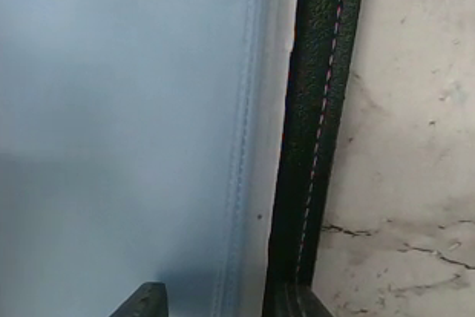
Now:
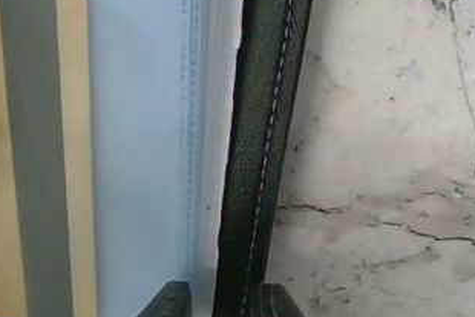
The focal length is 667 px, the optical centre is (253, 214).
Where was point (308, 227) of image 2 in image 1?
[334, 248]
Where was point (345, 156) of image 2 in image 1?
[378, 179]
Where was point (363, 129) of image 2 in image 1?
[400, 152]
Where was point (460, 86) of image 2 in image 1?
out of view
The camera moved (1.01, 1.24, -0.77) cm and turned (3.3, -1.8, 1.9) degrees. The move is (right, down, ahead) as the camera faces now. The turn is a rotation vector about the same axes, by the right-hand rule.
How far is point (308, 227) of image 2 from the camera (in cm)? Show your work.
In image 1: (334, 248)
Lens distortion: small
Without the rotation = (334, 248) rotated by (-3.3, 1.8, -1.9) degrees = (358, 284)
Parallax in y = 284 - 227 = 57 px
Pixels from centre = 284 - 214 = 70 px
Depth = (focal length × move down - pixels from centre × move ahead) / parallax = (667 × 1.24 - 70 × (-0.77)) / 57 = (827.08 - (-53.9)) / 57 = 880.98 / 57 = 15.5 cm
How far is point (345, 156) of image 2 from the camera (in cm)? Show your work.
In image 1: (378, 179)
Lens distortion: small
Without the rotation = (378, 179) rotated by (-3.3, 1.8, -1.9) degrees = (399, 213)
Parallax in y = 213 - 156 = 57 px
Pixels from centre = 213 - 214 = -1 px
Depth = (focal length × move down - pixels from centre × move ahead) / parallax = (667 × 1.24 - (-1) × (-0.77)) / 57 = (827.08 - 0.77) / 57 = 826.31 / 57 = 14.5 cm
